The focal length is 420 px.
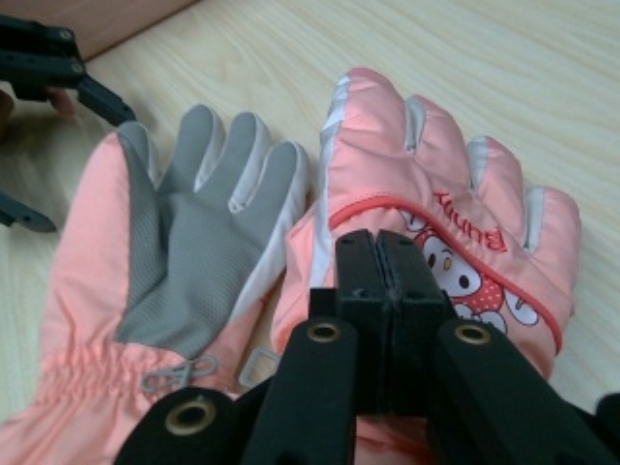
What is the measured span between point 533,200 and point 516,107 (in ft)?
0.30

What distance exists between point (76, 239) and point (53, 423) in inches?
2.97

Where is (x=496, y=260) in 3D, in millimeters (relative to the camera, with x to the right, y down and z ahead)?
(58, 9, 128)

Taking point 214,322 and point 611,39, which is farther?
point 611,39

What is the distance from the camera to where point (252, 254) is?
0.20 m

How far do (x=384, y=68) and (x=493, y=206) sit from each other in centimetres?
15.1

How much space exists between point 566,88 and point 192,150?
216 mm

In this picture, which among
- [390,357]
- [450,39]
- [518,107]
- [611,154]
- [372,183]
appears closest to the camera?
[390,357]

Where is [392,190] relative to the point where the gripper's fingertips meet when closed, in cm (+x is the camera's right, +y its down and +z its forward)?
(1.1, -1.9, 1.7)

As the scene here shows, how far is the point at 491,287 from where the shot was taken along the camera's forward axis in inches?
4.80

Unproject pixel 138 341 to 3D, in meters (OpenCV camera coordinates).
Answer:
(-0.068, 0.044, 0.171)

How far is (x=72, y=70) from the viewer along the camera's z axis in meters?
0.27

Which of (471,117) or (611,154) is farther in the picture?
(471,117)

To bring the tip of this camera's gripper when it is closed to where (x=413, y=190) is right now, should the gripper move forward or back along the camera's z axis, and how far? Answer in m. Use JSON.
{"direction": "forward", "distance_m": 0.023}

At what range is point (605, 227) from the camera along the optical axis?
0.623ft

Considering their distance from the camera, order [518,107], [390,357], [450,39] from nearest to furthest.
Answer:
[390,357]
[518,107]
[450,39]

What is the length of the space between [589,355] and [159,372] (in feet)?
0.56

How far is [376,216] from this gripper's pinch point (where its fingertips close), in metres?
0.02

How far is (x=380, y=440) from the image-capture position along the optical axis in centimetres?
8.2

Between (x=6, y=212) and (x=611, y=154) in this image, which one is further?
(x=6, y=212)

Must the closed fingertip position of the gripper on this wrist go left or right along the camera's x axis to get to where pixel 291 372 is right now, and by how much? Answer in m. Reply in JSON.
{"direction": "left", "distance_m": 0.017}

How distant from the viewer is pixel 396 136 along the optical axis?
16.0cm

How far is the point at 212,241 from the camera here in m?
0.19

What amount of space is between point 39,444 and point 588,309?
218mm

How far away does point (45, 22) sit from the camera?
314 mm

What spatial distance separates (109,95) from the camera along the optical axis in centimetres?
27.7

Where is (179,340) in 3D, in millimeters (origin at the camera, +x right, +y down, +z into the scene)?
(-51, 42, 168)
